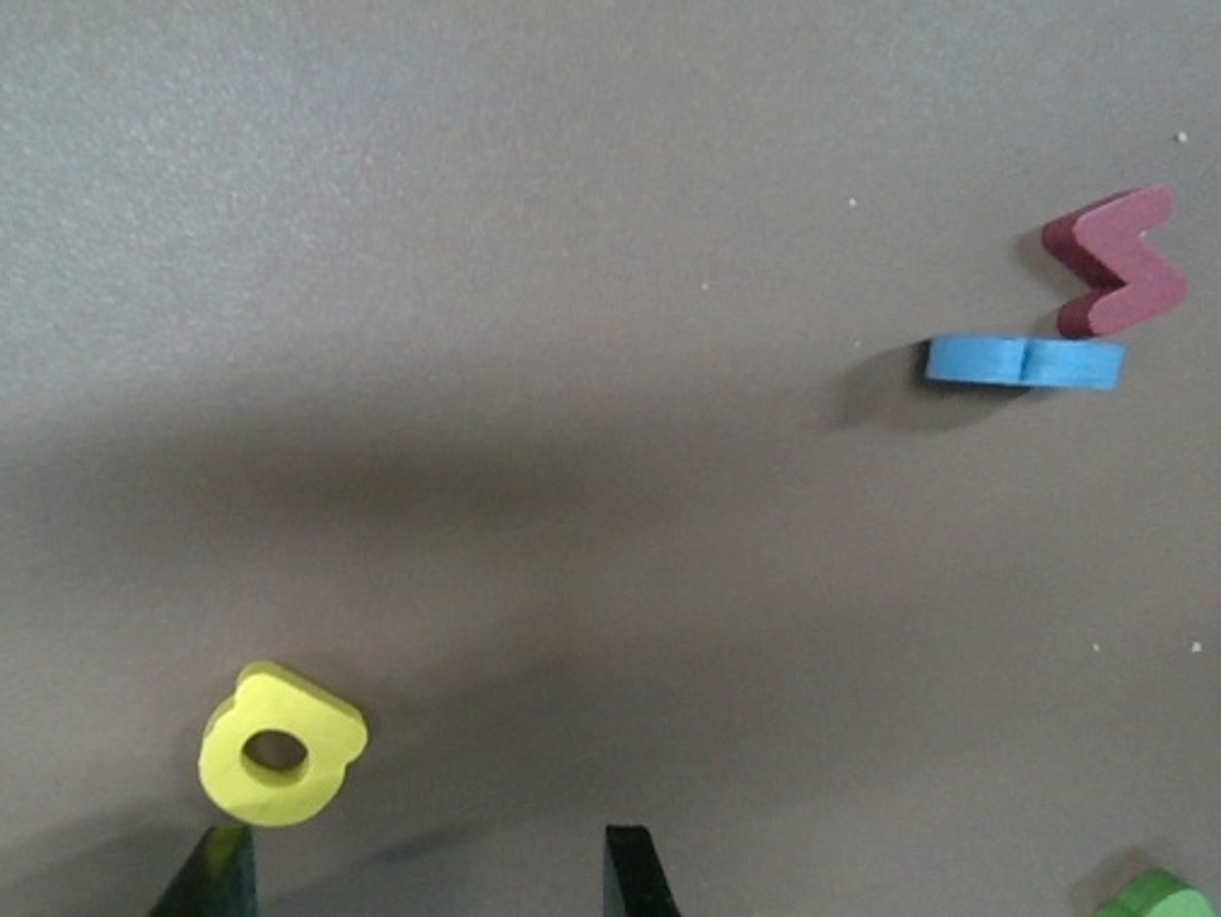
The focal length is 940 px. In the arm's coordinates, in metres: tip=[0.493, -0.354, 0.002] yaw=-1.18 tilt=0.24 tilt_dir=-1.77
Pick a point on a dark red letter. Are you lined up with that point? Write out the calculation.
Dark red letter: pixel (1118, 261)
Where the gripper would land: (417, 835)
Error right in the image ≈ 0.137 m
Error up in the image ≈ 0.102 m
Image right, in the arm's axes = (cos(yaw), sin(yaw)) = (cos(-1.18), sin(-1.18)) = (0.381, -0.925)
Image up, in the arm's axes = (-sin(yaw), cos(yaw)) = (0.925, 0.381)
Move = error right × image right + error up × image up = 0.137 × (0.381, -0.925) + 0.102 × (0.925, 0.381) = (0.147, -0.088) m
Goal = tip + move = (0.493, -0.354) + (0.147, -0.088) = (0.640, -0.442) m
Distance to move = √(0.147² + (-0.088)²) = 0.171 m
Lined up (within 0.02 m)? 0.171 ≥ 0.02, so no
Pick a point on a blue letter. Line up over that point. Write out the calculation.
Blue letter: pixel (1019, 363)
Where the gripper would land: (417, 835)
Error right in the image ≈ 0.105 m
Error up in the image ≈ 0.086 m
Image right, in the arm's axes = (cos(yaw), sin(yaw)) = (cos(-1.18), sin(-1.18)) = (0.381, -0.925)
Image up, in the arm's axes = (-sin(yaw), cos(yaw)) = (0.925, 0.381)
Move = error right × image right + error up × image up = 0.105 × (0.381, -0.925) + 0.086 × (0.925, 0.381) = (0.120, -0.064) m
Goal = tip + move = (0.493, -0.354) + (0.120, -0.064) = (0.613, -0.418) m
Distance to move = √(0.120² + (-0.064)²) = 0.136 m
Lined up to begin with (within 0.02 m)? 0.136 ≥ 0.02, so no
